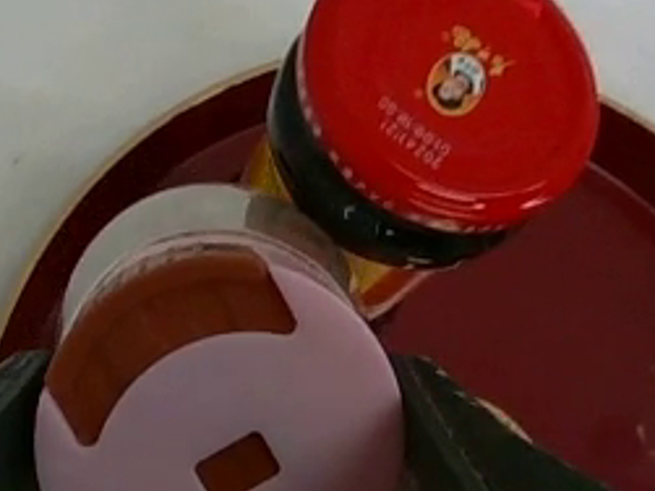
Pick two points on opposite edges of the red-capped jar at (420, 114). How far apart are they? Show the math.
Physical size ≈ 6.1 cm
Endpoints: (318, 0), (519, 223)
Apparent size = √((519 − 318)² + (223 − 0)²) = 300 px
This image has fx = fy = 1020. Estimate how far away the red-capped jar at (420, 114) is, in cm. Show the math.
Depth = focal length × physical size / apparent size = 1020 × 6.1 / 300 = 20.7 cm
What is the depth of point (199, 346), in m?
0.120
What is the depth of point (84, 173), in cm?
33.2
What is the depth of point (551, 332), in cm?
35.2
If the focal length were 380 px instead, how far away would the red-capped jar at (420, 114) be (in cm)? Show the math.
Depth = focal length × physical size / apparent size = 380 × 6.1 / 300 = 7.7 cm
